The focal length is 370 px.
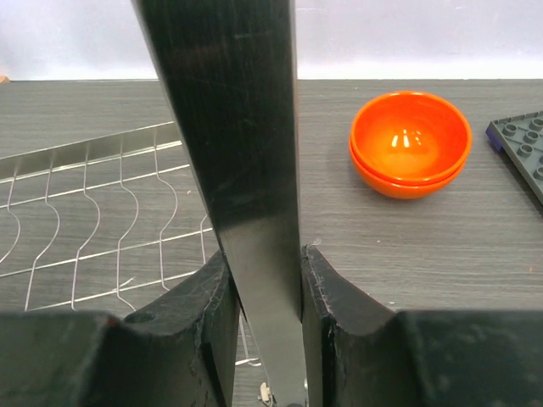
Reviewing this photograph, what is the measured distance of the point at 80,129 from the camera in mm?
508

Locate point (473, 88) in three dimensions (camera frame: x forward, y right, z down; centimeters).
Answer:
(48.6, 27.1, -15.4)

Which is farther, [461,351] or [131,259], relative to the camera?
[131,259]

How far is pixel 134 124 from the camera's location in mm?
505

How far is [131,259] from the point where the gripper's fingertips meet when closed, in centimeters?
26.9

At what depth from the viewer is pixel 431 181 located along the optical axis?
327 mm

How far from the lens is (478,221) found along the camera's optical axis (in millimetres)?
366

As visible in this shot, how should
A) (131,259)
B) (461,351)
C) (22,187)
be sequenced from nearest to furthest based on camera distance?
(461,351) < (131,259) < (22,187)

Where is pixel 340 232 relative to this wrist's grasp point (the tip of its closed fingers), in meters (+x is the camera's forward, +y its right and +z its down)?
(0.224, 0.071, 0.010)

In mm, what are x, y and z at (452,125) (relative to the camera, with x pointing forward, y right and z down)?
(356, 178, -76)

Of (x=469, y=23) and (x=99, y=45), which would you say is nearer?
(x=469, y=23)

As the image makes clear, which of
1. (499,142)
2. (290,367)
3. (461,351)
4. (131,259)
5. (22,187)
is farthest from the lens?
(22,187)

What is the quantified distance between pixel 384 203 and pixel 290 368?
0.885 feet

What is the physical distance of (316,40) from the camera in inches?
20.12

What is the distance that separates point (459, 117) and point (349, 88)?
0.190 meters

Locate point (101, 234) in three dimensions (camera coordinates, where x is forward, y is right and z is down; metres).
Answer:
(0.397, -0.183, 0.034)

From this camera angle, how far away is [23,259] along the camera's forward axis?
38.7 centimetres

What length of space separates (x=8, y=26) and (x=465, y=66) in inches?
26.20

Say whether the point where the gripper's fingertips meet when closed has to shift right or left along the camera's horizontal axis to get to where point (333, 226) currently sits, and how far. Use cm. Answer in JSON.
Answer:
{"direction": "right", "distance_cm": 6.4}

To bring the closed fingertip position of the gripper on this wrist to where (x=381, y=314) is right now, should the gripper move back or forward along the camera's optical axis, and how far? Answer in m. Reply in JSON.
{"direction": "back", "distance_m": 0.074}

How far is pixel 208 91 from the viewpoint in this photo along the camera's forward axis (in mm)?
61

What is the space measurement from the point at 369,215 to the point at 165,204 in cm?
22.5

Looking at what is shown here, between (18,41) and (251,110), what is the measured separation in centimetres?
66.5

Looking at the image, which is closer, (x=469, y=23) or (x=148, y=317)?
(x=148, y=317)

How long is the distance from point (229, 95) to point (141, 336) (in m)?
0.040

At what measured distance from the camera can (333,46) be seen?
51.4cm

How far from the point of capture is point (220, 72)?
0.193 feet
